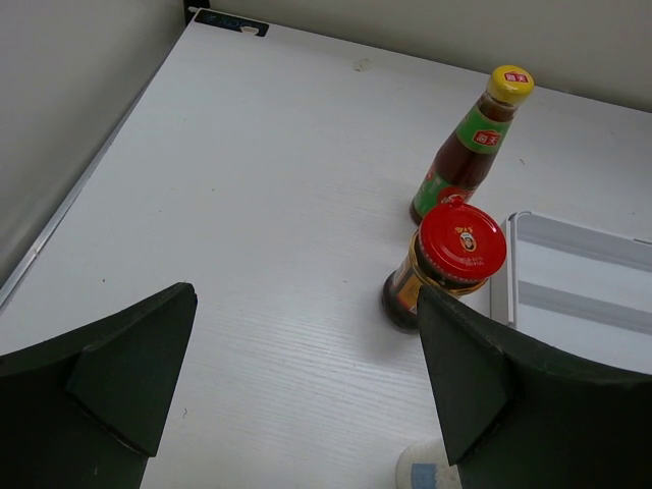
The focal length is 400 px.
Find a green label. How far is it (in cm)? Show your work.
Position in the image: (483, 134)
Edges: (462, 122), (502, 141)
Apparent size = √((502 − 462)² + (141 − 122)²) = 44 px
Physical size ≈ 3.8 cm
Depth = focal length × physical size ÷ apparent size = 400 × 3.8 ÷ 44 = 34.5 cm
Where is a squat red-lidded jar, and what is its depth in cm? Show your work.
Position in the image: (458, 247)
Edges: (412, 239), (466, 293)
Apparent size = √((466 − 412)² + (293 − 239)²) = 76 px
Physical size ≈ 5.7 cm
Depth = focal length × physical size ÷ apparent size = 400 × 5.7 ÷ 76 = 30.0 cm
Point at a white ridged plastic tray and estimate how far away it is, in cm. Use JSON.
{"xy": [572, 285], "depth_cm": 43.3}
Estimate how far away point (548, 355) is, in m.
0.081
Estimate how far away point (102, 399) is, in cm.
9.0
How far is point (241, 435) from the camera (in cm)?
33.6
